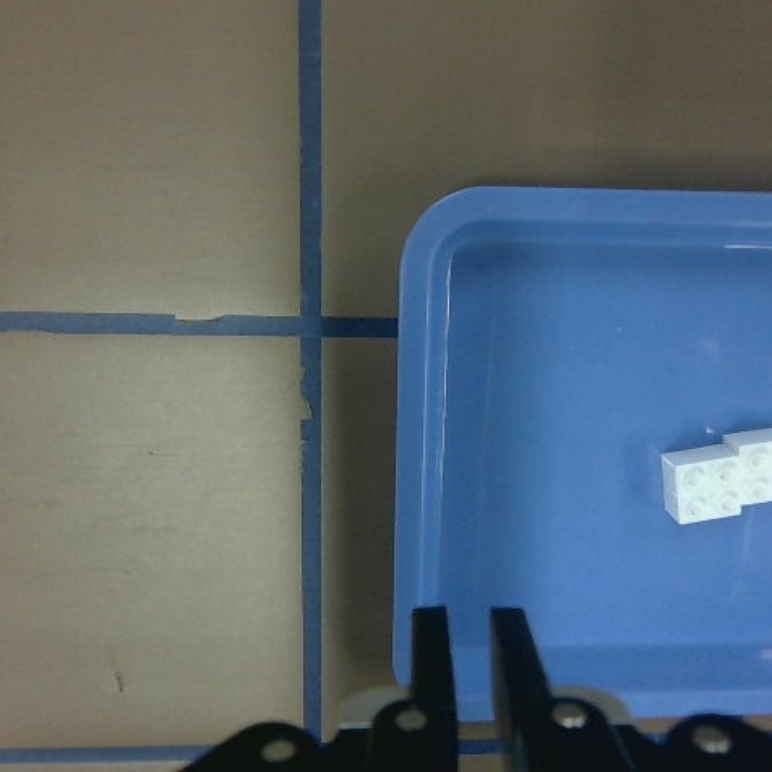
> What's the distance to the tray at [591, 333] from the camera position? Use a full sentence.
The tray at [591, 333] lies at roughly 0.371 m from the camera.
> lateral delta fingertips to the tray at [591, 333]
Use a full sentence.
The left/right displacement of the tray at [591, 333] relative to the tool tip is 0.075 m right.
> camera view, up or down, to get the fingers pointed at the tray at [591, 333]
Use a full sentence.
In my own camera frame, to point at the tray at [591, 333] I have to go up.
